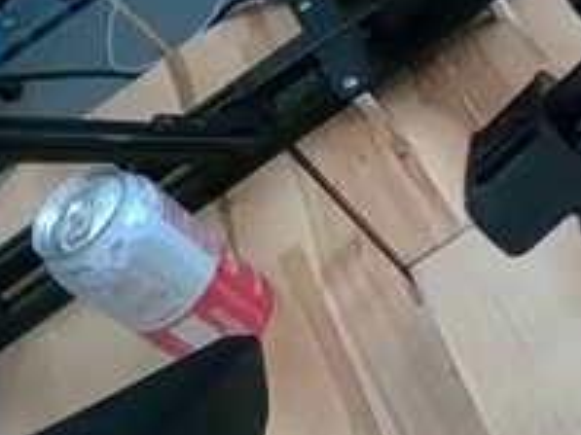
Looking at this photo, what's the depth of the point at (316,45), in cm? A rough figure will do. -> 65 centimeters
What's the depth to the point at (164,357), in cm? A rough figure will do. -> 61 centimeters
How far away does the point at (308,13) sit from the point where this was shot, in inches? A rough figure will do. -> 26 inches
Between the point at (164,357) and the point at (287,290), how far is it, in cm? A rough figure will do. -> 9 centimeters
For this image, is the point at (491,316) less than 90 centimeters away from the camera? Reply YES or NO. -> YES
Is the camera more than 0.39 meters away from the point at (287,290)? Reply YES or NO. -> YES
